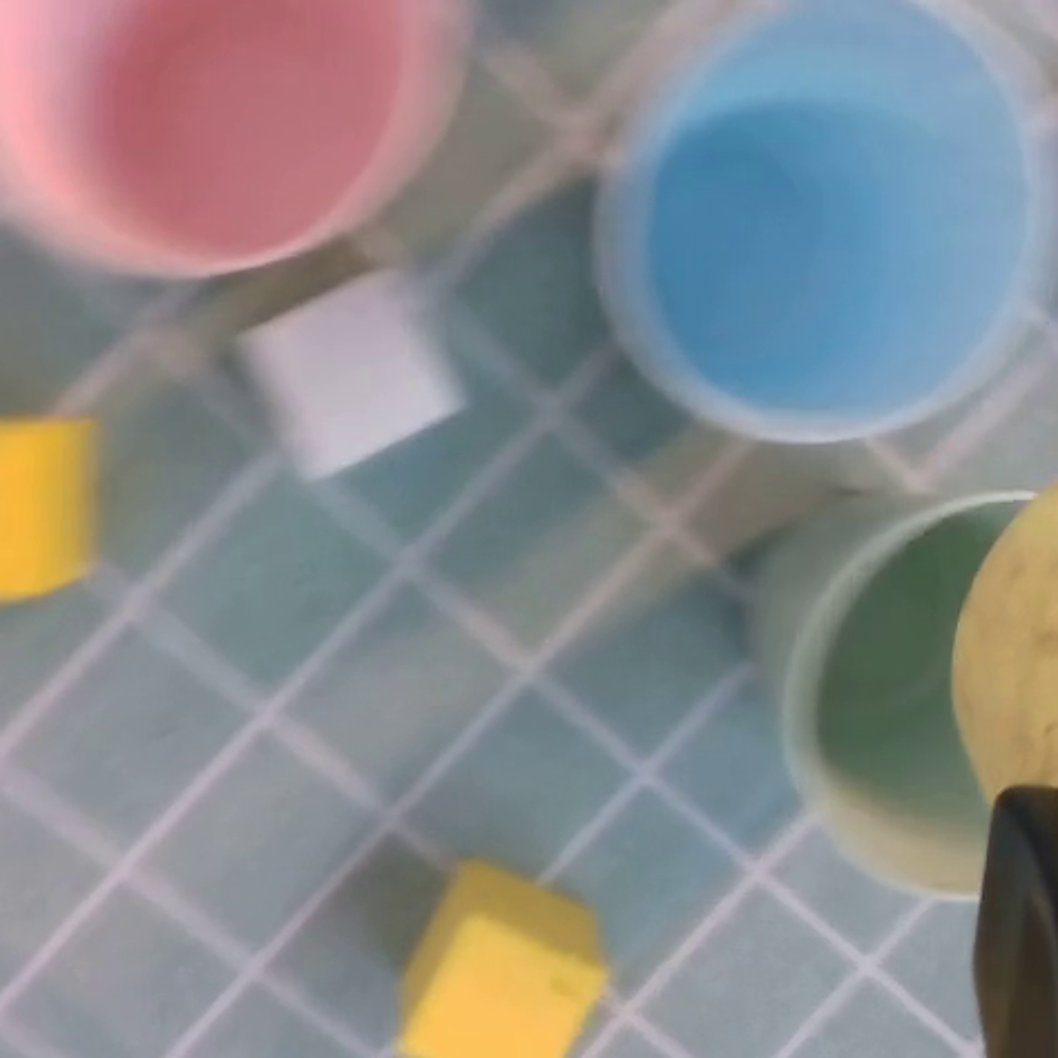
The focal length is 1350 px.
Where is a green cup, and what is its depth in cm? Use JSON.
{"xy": [880, 697], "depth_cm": 32.6}
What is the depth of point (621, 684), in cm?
33.7
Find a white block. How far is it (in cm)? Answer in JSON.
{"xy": [353, 378], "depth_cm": 28.9}
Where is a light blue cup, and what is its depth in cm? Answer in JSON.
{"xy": [835, 210], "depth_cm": 31.3}
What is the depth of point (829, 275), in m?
0.316
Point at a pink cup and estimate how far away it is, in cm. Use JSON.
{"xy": [161, 135], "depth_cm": 30.9}
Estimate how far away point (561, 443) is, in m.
0.330
